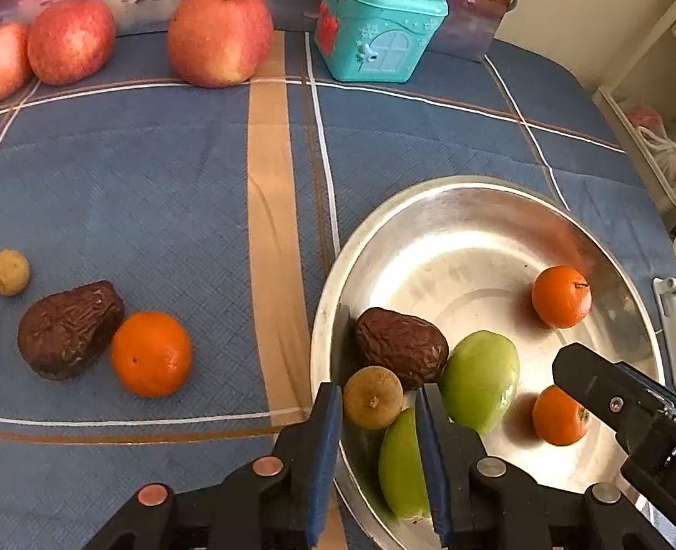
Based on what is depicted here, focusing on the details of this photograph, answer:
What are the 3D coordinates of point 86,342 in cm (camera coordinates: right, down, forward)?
(-10.7, 2.7, 13.4)

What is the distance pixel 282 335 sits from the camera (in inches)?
6.78

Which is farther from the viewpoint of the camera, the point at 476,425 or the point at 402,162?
the point at 402,162

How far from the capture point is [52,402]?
134 millimetres

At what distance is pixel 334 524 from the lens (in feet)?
0.462

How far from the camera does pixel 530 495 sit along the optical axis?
5.9 cm

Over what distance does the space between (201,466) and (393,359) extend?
9.5cm

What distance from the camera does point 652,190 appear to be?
1.192 ft

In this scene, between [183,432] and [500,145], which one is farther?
[500,145]

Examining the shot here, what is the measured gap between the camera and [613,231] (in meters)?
0.269

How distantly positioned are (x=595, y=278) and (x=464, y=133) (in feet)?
0.470

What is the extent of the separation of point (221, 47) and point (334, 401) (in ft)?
0.696

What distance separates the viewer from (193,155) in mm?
199

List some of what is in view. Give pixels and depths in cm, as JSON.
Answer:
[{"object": "tangerine", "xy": [151, 352], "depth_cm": 13.4}, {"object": "teal toy house", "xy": [377, 30], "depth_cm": 22.3}, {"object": "small tan longan", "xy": [372, 396], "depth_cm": 14.3}, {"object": "steel bowl", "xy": [467, 215], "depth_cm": 21.0}, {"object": "wrinkled brown date", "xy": [399, 345], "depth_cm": 15.9}]

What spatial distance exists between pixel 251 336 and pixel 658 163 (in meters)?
0.529

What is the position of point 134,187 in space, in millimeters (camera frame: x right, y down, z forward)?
(-111, -47, 183)

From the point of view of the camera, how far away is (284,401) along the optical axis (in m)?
0.161

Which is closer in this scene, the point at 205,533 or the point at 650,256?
the point at 205,533
